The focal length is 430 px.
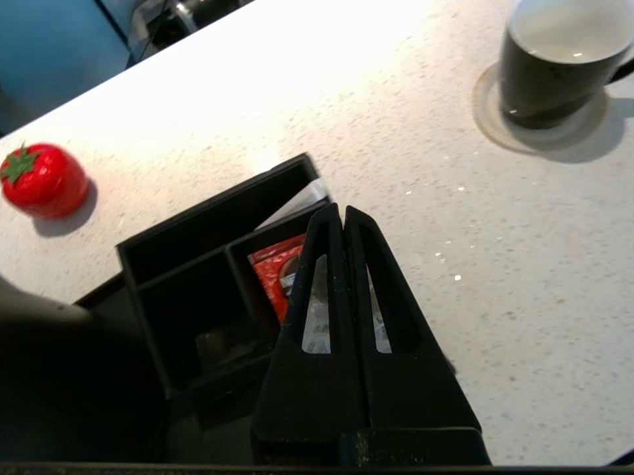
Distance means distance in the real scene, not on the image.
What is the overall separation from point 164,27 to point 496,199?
1.328 m

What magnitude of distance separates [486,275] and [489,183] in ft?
0.290

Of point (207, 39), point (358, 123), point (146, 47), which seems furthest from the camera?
point (146, 47)

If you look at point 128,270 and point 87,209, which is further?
point 87,209

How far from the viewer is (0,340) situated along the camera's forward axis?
0.708 feet

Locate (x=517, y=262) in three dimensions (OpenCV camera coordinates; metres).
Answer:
(0.167, 0.021, 0.363)

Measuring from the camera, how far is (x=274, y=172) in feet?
1.027

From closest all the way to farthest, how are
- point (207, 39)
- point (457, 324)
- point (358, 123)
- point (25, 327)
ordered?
point (25, 327) → point (457, 324) → point (358, 123) → point (207, 39)

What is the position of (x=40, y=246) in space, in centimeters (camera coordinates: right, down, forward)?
(-29.2, 0.9, 44.5)

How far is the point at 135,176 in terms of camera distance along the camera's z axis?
0.463 metres

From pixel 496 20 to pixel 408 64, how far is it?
10.8 centimetres

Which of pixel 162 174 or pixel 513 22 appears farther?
pixel 162 174

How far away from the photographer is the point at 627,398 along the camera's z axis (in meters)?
0.310

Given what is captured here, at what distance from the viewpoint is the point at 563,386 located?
0.321 meters

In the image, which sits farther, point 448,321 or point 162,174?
point 162,174

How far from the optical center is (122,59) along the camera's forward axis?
151.0 centimetres

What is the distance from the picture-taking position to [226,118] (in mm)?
476

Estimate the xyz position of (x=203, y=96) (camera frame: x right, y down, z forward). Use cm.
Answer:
(-13.1, -16.3, 49.5)

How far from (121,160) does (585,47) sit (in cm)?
45.1

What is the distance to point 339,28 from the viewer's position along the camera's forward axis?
1.652 ft

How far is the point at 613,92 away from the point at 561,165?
0.097m

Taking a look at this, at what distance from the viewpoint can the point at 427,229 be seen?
1.273 ft

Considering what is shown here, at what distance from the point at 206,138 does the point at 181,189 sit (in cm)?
6.6
